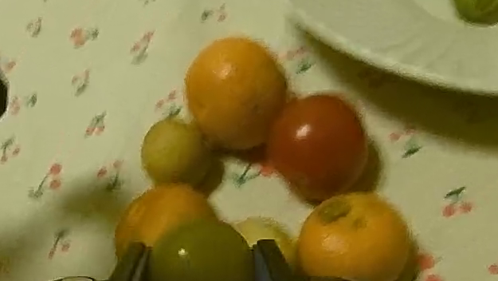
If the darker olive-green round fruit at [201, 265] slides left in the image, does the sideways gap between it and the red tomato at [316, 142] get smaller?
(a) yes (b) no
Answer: b
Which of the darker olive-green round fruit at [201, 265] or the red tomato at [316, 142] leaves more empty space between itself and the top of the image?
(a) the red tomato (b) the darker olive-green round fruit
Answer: b
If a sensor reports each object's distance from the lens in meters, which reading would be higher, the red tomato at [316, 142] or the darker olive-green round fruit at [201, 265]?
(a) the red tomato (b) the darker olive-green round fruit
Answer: a
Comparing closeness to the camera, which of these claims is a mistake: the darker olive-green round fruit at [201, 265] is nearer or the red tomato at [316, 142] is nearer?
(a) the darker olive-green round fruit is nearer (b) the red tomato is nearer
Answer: b
